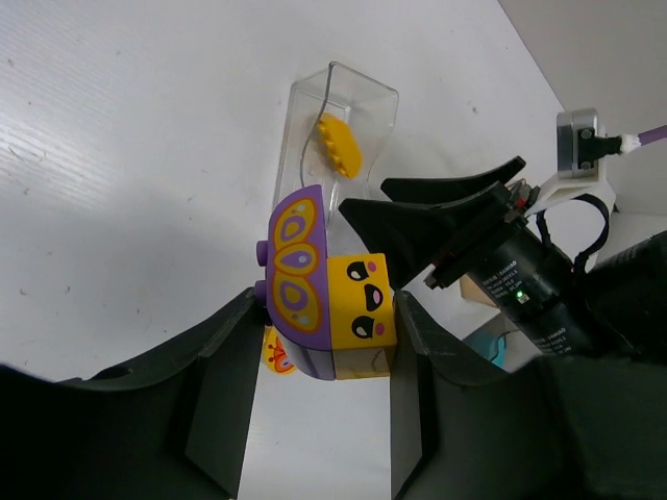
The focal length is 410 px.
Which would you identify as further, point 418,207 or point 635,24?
point 635,24

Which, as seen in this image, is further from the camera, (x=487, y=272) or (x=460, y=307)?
(x=460, y=307)

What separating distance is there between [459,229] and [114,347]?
0.894 ft

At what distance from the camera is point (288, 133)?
38.2 centimetres

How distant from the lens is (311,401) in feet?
1.46

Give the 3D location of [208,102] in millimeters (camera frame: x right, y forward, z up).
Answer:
(-102, 334, 124)

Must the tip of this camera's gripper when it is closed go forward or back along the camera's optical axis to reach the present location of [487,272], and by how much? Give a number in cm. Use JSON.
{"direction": "forward", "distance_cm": 14.0}

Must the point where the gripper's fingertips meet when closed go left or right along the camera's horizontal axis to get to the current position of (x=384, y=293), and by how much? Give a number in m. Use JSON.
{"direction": "right", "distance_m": 0.021}

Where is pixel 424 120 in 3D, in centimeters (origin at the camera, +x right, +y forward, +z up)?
(10.9, 48.8, 16.0)

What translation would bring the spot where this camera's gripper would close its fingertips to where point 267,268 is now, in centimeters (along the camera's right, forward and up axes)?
(-1.5, -1.8, 1.2)

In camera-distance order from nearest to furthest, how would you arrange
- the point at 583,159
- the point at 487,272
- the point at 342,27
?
the point at 583,159, the point at 487,272, the point at 342,27

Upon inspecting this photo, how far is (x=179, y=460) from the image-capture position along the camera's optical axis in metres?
0.07

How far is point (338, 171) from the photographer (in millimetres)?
401

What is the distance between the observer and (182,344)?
93mm

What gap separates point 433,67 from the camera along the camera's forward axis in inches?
19.11

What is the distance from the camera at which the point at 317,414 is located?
0.45 metres

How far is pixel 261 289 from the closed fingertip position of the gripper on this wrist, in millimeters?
23

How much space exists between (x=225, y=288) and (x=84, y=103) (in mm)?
177

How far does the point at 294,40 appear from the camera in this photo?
373 millimetres

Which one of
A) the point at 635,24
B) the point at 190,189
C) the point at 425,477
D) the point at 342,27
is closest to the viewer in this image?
the point at 425,477

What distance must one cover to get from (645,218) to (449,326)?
2.088ft

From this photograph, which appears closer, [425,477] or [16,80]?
[425,477]

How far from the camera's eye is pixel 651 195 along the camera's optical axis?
812 mm

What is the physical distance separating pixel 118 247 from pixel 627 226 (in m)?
1.02

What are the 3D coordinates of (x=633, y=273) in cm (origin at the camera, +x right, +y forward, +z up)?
(17.3, 23.4, -1.1)

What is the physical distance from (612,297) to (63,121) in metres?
0.37

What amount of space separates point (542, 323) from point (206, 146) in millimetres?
291
